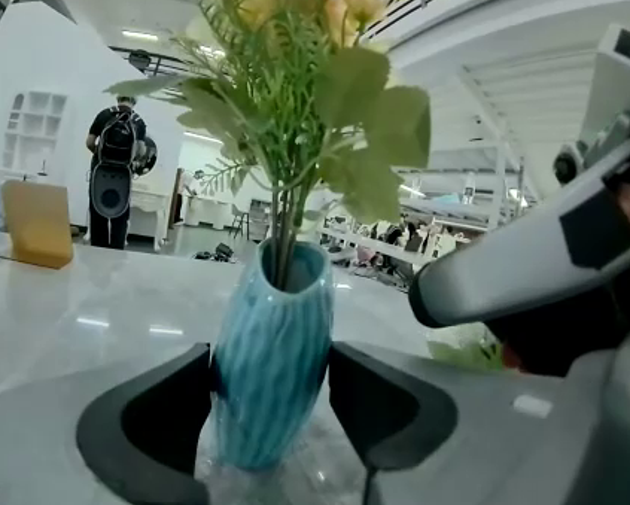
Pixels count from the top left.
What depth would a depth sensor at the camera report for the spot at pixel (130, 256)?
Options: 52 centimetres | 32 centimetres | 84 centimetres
32 centimetres

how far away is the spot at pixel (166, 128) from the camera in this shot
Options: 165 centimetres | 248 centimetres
248 centimetres

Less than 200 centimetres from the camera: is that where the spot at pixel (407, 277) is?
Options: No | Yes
No

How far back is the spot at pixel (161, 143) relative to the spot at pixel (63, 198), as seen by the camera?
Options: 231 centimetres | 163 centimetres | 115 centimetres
231 centimetres

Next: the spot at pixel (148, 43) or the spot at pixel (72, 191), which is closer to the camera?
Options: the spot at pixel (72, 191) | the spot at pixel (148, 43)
the spot at pixel (72, 191)

